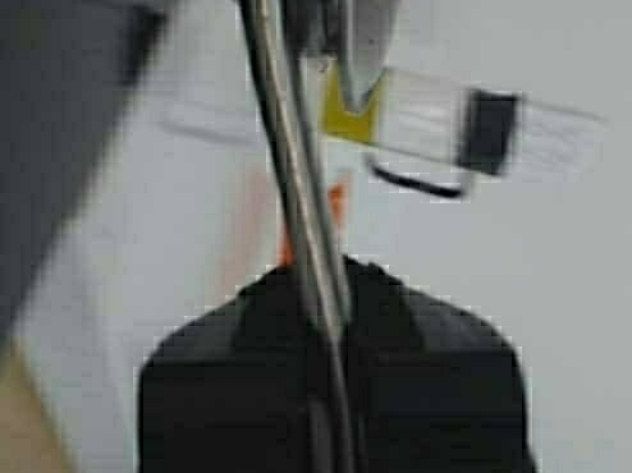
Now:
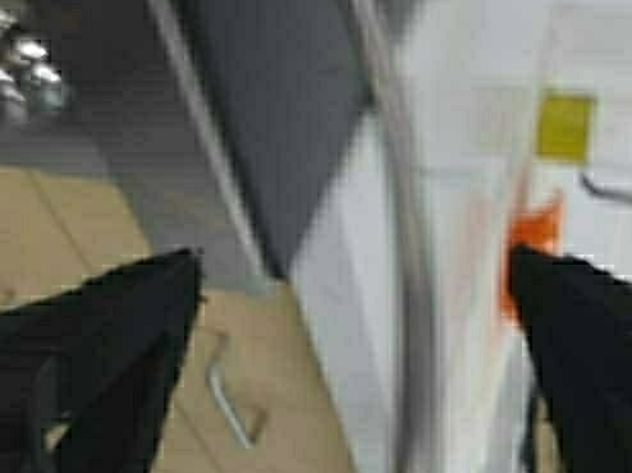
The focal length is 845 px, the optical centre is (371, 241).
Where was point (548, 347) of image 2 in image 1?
on the gripper
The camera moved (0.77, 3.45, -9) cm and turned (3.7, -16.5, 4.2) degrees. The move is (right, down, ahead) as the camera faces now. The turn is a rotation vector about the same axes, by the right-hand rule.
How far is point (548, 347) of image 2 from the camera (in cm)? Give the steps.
Same point in image 1: it moves with the camera, so can't triangulate
Depth ≈ 11.4 cm
